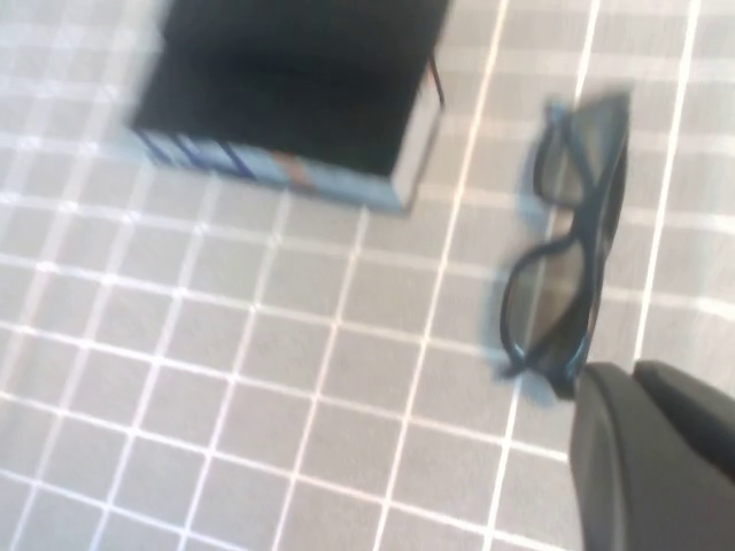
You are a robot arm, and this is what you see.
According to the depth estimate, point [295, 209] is 0.391 meters from the camera.
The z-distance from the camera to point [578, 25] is 0.377 meters.
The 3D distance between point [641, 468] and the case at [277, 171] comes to 0.331 meters.
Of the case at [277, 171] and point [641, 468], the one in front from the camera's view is point [641, 468].
